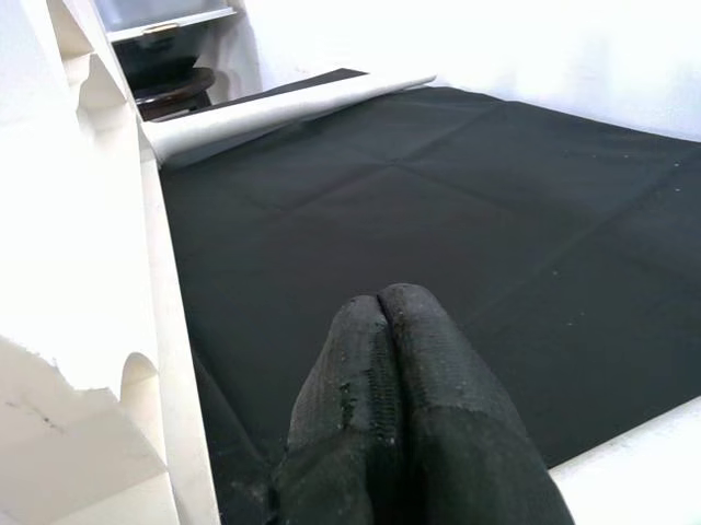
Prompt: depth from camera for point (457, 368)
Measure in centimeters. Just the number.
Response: 6.4

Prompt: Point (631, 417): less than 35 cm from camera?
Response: yes

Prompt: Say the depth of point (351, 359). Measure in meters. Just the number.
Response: 0.069

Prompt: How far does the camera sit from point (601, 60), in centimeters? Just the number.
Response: 54.9

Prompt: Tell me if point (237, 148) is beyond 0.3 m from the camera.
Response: yes

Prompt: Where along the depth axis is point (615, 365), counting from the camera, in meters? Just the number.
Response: 0.256

